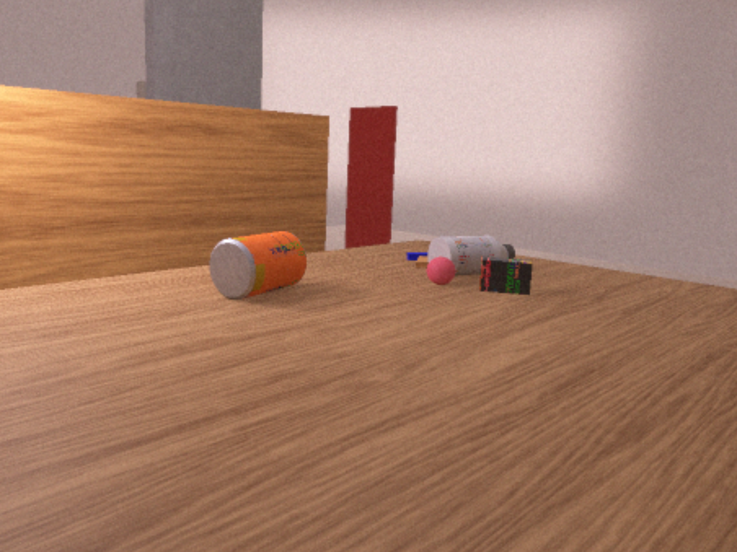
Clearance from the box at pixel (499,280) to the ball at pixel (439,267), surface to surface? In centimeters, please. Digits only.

3.3

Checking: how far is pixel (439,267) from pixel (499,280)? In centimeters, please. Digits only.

8.1

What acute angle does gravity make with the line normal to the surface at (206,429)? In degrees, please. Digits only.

0

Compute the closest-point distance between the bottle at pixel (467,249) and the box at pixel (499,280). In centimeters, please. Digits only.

5.1

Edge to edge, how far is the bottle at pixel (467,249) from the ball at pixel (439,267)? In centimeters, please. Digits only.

1.9

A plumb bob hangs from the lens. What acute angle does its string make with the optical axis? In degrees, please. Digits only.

79

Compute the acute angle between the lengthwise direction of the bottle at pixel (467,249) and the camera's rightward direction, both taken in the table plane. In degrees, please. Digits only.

28

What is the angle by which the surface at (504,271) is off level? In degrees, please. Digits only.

89

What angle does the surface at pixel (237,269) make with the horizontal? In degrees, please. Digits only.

90

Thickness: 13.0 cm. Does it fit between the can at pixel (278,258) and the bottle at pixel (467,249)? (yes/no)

yes

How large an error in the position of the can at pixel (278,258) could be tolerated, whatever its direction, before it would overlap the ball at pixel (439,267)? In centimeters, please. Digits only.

17.6

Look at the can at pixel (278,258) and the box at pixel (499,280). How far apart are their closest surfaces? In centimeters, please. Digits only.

23.5

